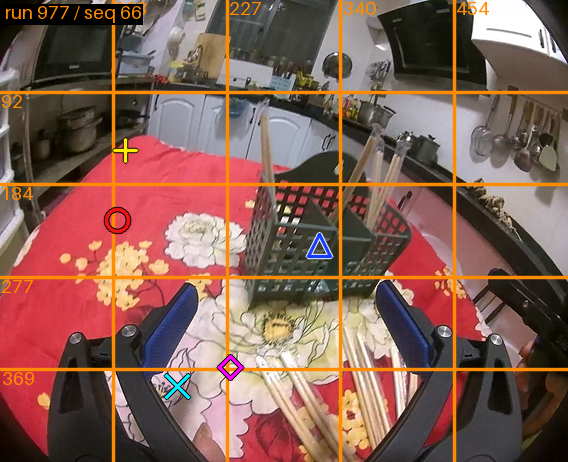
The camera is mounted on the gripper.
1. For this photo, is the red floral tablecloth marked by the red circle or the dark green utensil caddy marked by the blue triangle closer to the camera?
dark green utensil caddy
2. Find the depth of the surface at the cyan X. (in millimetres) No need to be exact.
122
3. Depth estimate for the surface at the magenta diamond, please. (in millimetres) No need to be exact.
154
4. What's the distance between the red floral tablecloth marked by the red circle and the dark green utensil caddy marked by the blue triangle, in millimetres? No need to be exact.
270
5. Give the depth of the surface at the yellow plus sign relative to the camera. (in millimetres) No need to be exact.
392
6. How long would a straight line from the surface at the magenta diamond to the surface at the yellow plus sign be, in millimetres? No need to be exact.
502
